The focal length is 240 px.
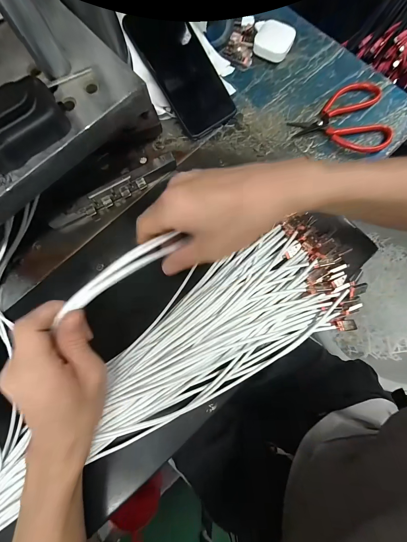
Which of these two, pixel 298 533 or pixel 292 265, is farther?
pixel 298 533

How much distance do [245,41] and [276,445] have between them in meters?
0.624

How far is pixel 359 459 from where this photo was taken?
0.324 m

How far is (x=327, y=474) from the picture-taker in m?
0.341

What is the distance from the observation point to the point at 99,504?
257 millimetres

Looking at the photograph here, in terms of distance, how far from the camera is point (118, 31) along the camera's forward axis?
27.3 cm

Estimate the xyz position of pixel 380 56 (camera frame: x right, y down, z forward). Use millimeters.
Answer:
(309, -374, 418)

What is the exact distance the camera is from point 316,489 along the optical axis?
34.3 cm

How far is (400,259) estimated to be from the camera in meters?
0.818

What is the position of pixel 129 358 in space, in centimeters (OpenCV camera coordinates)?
(-8.0, 9.6, 26.2)

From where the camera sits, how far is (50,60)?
0.198m

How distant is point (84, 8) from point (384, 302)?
0.869 metres

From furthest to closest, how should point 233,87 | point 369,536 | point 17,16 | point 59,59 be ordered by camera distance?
point 233,87, point 369,536, point 59,59, point 17,16

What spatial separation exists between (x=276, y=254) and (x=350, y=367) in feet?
0.990

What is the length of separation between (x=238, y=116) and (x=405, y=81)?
1.114ft

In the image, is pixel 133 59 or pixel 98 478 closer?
pixel 98 478

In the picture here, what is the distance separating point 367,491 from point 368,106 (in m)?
0.499

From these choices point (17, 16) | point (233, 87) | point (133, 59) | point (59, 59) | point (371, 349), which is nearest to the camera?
point (17, 16)

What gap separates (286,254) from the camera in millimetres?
278

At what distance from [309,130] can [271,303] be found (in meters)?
0.240

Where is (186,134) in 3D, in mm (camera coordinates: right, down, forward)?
(-24, -187, 328)

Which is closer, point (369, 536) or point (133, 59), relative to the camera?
point (369, 536)

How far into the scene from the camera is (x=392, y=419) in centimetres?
33.7
